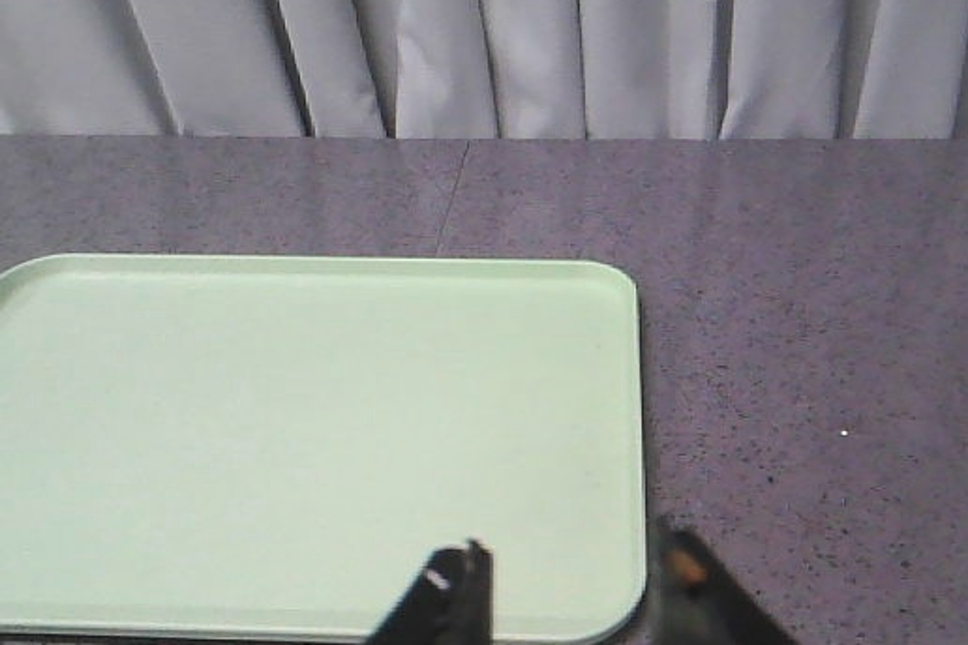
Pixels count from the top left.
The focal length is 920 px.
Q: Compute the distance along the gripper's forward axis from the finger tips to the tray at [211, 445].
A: Approximately 302 mm.
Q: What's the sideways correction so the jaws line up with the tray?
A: Best guess: 167 mm left.
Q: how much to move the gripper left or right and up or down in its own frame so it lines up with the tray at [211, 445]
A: The gripper should go 167 mm left and 124 mm down.
